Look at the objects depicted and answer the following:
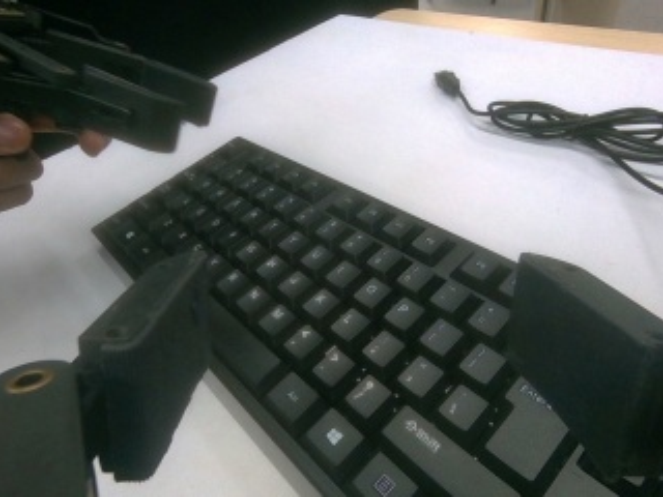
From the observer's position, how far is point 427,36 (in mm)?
477

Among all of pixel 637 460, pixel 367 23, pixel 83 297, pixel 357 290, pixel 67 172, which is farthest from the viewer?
pixel 367 23

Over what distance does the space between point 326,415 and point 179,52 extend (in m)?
0.481

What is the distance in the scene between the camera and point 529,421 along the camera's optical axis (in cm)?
15.3

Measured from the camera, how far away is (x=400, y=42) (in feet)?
1.568

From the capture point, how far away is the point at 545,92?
1.146ft

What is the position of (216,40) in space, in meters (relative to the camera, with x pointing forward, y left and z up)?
(0.536, 0.138, 0.251)

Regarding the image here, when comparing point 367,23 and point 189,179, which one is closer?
point 189,179

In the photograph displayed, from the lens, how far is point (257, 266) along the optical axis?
0.763 feet

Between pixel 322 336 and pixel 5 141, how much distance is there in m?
0.164

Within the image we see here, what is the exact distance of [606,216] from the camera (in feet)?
0.800

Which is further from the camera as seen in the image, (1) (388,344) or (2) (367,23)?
(2) (367,23)

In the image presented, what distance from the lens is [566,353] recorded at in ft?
0.272

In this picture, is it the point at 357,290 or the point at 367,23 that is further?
the point at 367,23

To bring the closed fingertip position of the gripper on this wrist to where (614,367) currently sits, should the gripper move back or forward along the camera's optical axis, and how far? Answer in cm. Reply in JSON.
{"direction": "back", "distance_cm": 4.1}

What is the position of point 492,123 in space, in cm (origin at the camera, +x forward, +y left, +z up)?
(33.1, -11.7, 9.1)

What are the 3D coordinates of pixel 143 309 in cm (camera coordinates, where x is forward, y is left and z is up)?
(7.4, 3.1, -1.0)

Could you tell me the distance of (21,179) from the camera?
0.230m

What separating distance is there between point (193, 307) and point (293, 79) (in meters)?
0.409

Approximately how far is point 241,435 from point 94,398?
0.452 ft

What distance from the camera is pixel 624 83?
13.34 inches

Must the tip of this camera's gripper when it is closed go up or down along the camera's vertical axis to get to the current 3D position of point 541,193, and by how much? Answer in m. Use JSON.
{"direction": "up", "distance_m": 0.039}

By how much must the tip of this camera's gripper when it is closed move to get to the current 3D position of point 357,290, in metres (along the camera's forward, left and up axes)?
(0.099, -0.006, -0.013)

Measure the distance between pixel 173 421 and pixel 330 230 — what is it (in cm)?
16.9

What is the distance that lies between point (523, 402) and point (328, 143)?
245 millimetres

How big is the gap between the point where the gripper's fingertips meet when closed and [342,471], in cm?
8.0

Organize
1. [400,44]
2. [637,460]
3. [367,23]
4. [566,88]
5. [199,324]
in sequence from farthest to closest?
[367,23]
[400,44]
[566,88]
[199,324]
[637,460]
